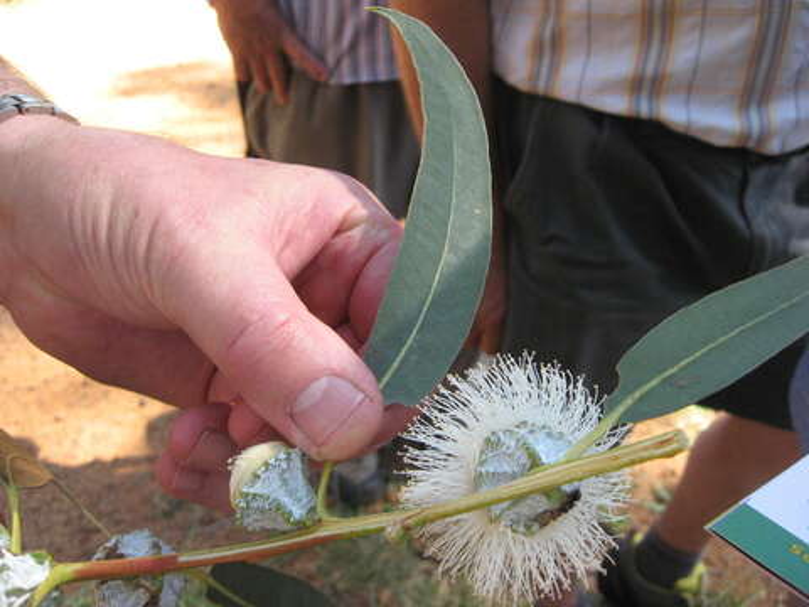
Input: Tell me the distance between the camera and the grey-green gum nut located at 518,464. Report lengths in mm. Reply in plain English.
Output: The grey-green gum nut located at 518,464 is at a depth of 287 millimetres.
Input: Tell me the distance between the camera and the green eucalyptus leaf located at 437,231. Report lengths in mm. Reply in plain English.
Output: The green eucalyptus leaf located at 437,231 is at a depth of 306 millimetres.
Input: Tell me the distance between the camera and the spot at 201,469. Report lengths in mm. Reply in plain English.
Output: The spot at 201,469 is at a depth of 382 millimetres.
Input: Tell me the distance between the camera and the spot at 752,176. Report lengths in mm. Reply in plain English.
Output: The spot at 752,176 is at a depth of 458 millimetres.
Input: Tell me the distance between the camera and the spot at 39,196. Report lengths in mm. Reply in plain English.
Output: The spot at 39,196 is at a depth of 356 millimetres.
